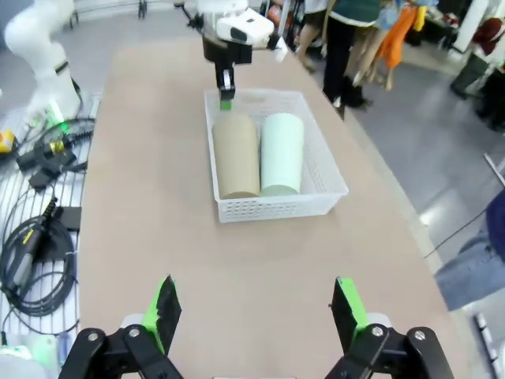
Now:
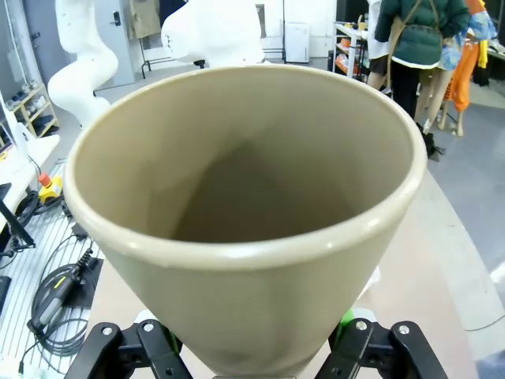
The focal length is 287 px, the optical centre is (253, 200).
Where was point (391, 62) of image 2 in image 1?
[328, 17]
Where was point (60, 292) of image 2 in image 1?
[30, 247]
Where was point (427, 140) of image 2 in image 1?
[356, 92]
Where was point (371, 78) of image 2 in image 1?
[305, 30]
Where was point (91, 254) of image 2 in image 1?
[56, 202]
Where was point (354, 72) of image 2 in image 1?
[287, 22]
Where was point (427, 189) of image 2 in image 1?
[356, 134]
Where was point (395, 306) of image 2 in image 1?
[357, 222]
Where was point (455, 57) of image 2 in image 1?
[392, 18]
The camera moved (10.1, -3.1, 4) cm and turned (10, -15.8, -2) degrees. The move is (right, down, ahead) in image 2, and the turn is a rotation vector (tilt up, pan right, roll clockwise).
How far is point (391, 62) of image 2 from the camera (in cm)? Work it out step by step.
In image 1: (328, 17)
Lens distortion: too large to triangulate
Depth by eye: about 153.4 cm
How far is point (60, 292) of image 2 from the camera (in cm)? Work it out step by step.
In image 1: (30, 247)
Lens distortion: too large to triangulate
Depth by eye: about 51.9 cm
